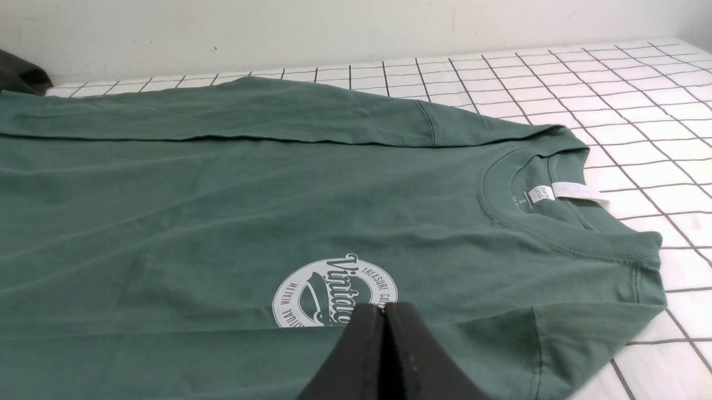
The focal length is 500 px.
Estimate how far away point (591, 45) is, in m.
0.759
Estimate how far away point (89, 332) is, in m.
0.321
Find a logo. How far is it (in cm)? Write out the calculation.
Pixel: (335, 284)
Opposite edges: (272, 306), (391, 279)
Size in the image = √((391 - 272)² + (306 - 279)²) = 122 px
Physical size ≈ 7.9 cm
Depth = focal length · physical size / size in the image = 500 · 7.9 / 122 = 32.4 cm
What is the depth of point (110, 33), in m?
0.723
